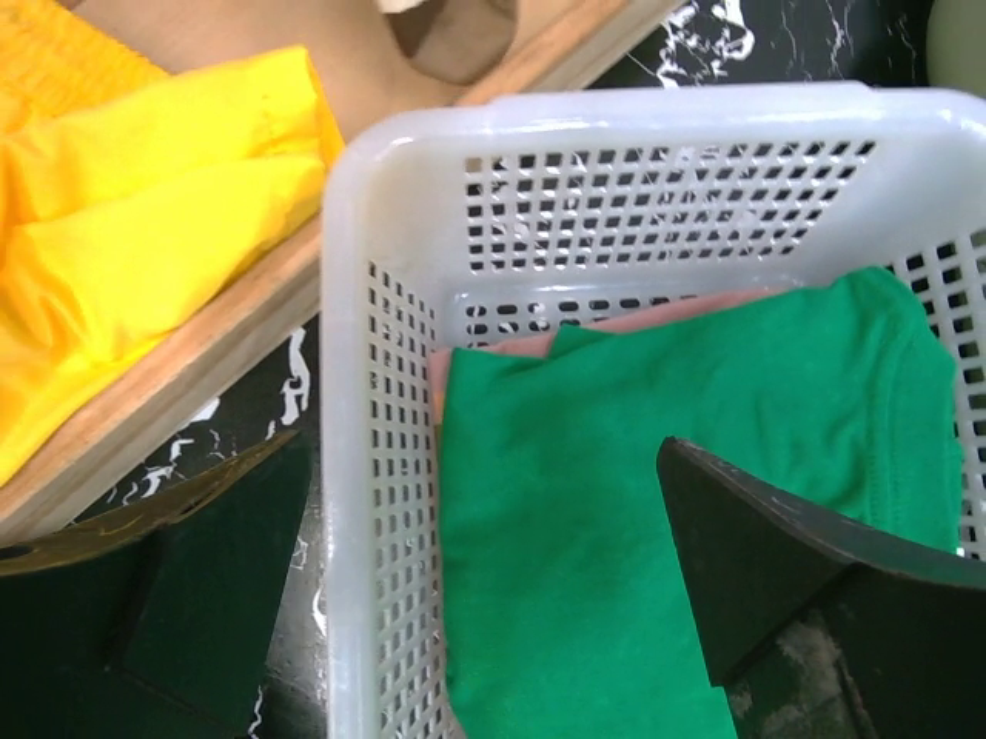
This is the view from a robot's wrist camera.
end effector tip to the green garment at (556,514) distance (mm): 91
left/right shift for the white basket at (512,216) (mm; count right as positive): 8
